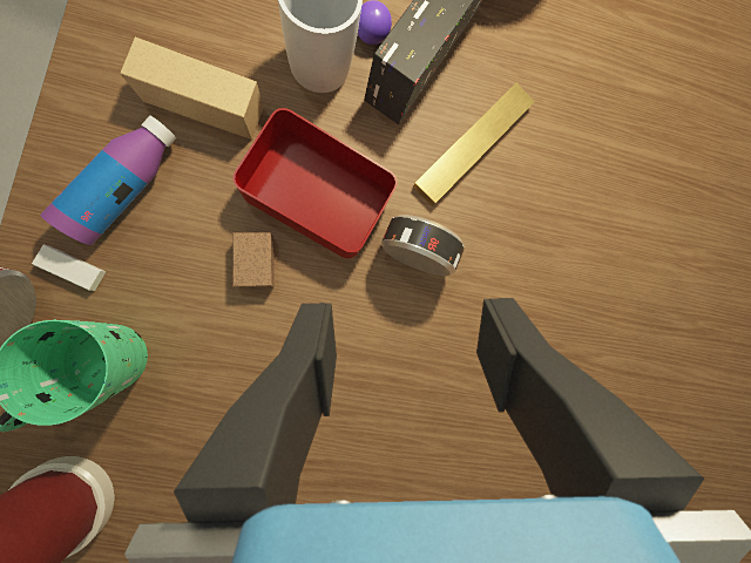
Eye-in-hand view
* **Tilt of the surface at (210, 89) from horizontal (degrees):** 0°
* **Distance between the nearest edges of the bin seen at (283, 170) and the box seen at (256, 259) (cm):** 1.9 cm
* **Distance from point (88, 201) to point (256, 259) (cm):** 16.1 cm
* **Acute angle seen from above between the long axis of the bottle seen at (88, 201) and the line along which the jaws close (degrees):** 51°
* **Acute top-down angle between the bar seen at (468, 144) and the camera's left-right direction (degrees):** 46°
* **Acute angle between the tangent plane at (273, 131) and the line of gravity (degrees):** 1°
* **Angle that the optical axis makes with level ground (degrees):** 80°
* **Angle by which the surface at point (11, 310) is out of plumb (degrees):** 0°
